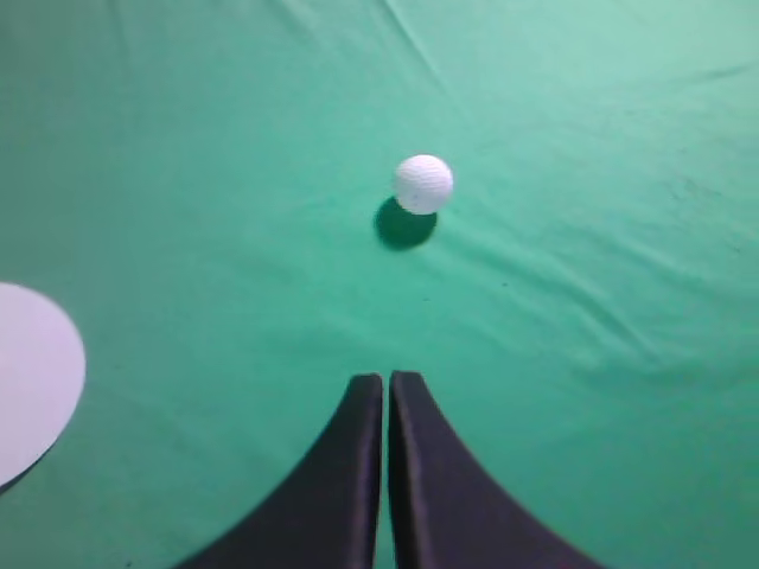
**Question:** Suppose I mirror this picture across its horizontal axis. Would the pale round plate @ (43, 366) then appear on the right or left?
**Answer:** left

**Question:** Which side border of the image, left or right, has more space between it and the pale round plate @ (43, 366)?
**Answer:** right

